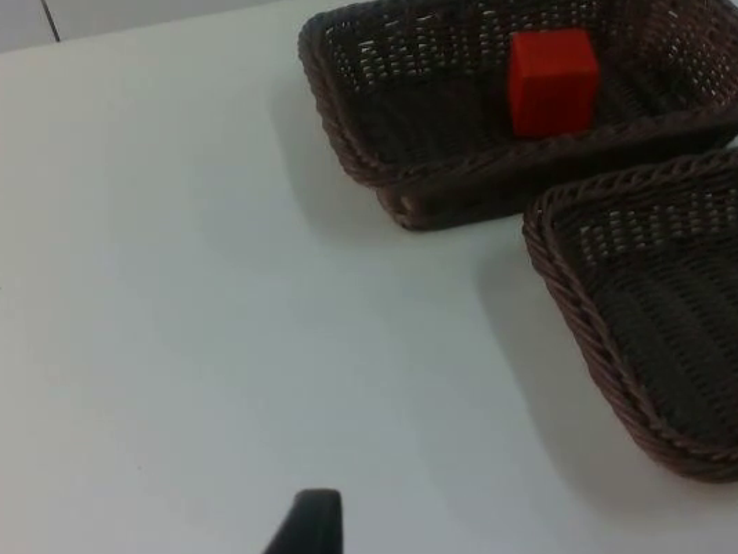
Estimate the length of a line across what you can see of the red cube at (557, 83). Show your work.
Actual size ≈ 5.7 cm
Endpoints: (509, 83), (599, 83)
Apparent size = 599 - 509 = 90 px
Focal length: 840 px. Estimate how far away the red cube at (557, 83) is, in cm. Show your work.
Depth = focal length · actual size / apparent size = 840 · 5.7 / 90 = 53.2 cm
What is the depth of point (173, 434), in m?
0.464
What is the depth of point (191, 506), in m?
0.435
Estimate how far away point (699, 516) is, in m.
0.418
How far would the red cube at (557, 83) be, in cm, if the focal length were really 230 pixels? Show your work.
Depth = focal length · actual size / apparent size = 230 · 5.7 / 90 = 14.6 cm
